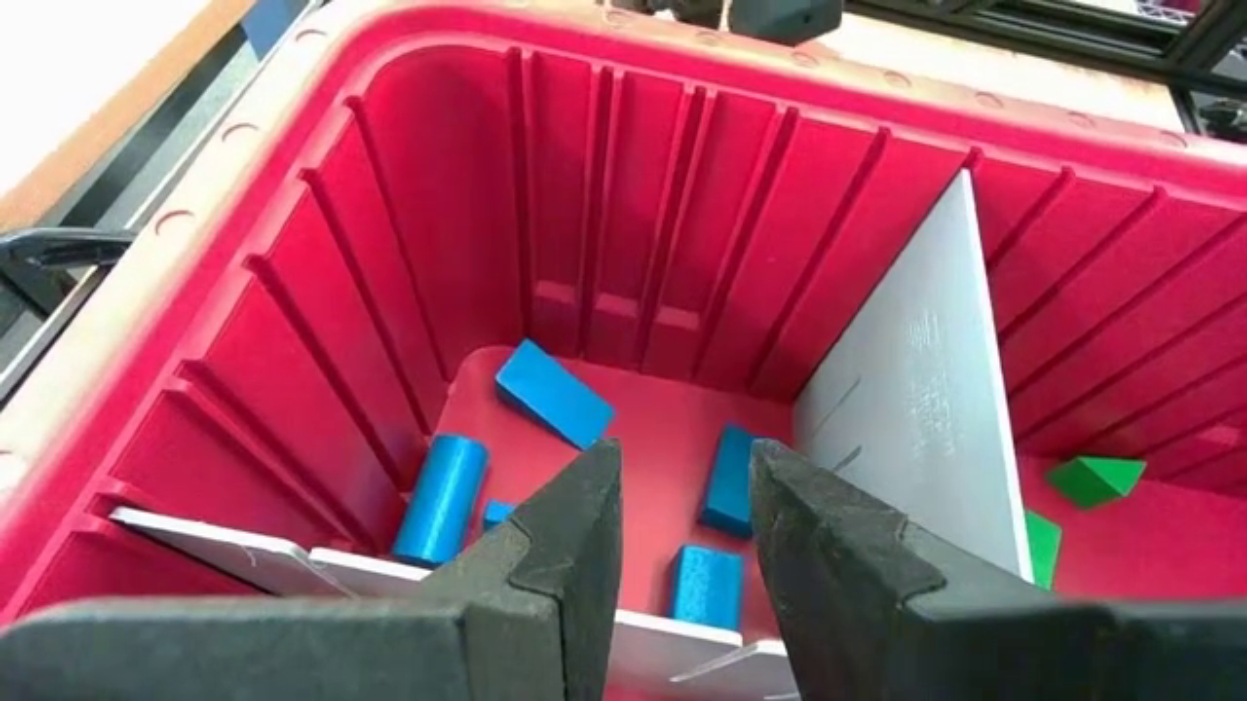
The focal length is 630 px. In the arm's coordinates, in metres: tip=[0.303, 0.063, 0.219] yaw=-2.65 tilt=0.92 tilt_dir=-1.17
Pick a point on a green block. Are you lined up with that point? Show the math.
Green block: pixel (1094, 479)
Going straight down, the gripper lands at: (599, 649)
Error right in the picture: about 0.276 m
Error up in the picture: about 0.086 m
Picture right, in the arm's axes = (cos(yaw), sin(yaw)) = (cos(-2.65), sin(-2.65)) = (-0.882, -0.472)
Picture up, in the arm's axes = (-sin(yaw), cos(yaw)) = (0.472, -0.882)
Move = error right * picture right + error up * picture up = 0.276 * (-0.882, -0.472) + 0.086 * (0.472, -0.882) = (-0.203, -0.206) m
Goal = tip + move = (0.303, 0.063) + (-0.203, -0.206) = (0.100, -0.143) m
Distance to move = sqrt((-0.203)^2 + (-0.206)^2) = 0.289 m
Lined up (within 0.02 m)? 0.289 >= 0.02, so no
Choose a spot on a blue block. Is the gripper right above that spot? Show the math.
Blue block: pixel (538, 386)
Going straight down, the gripper lands at: (599, 649)
Error right in the picture: about -0.038 m
Error up in the picture: about 0.129 m
Picture right, in the arm's axes = (cos(yaw), sin(yaw)) = (cos(-2.65), sin(-2.65)) = (-0.882, -0.472)
Picture up, in the arm's axes = (-sin(yaw), cos(yaw)) = (0.472, -0.882)
Move = error right * picture right + error up * picture up = -0.038 * (-0.882, -0.472) + 0.129 * (0.472, -0.882) = (0.094, -0.096) m
Goal = tip + move = (0.303, 0.063) + (0.094, -0.096) = (0.397, -0.033) m
Distance to move = sqrt(0.094^2 + (-0.096)^2) = 0.134 m
Lined up (within 0.02 m)? 0.134 >= 0.02, so no
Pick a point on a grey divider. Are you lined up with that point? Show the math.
Grey divider: pixel (903, 409)
Going straight down, the gripper lands at: (599, 649)
Error right in the picture: about 0.100 m
Error up in the picture: about 0.062 m
Picture right, in the arm's axes = (cos(yaw), sin(yaw)) = (cos(-2.65), sin(-2.65)) = (-0.882, -0.472)
Picture up, in the arm's axes = (-sin(yaw), cos(yaw)) = (0.472, -0.882)
Move = error right * picture right + error up * picture up = 0.100 * (-0.882, -0.472) + 0.062 * (0.472, -0.882) = (-0.059, -0.102) m
Goal = tip + move = (0.303, 0.063) + (-0.059, -0.102) = (0.244, -0.039) m
Distance to move = sqrt((-0.059)^2 + (-0.102)^2) = 0.118 m
Lined up (within 0.02 m)? 0.118 >= 0.02, so no
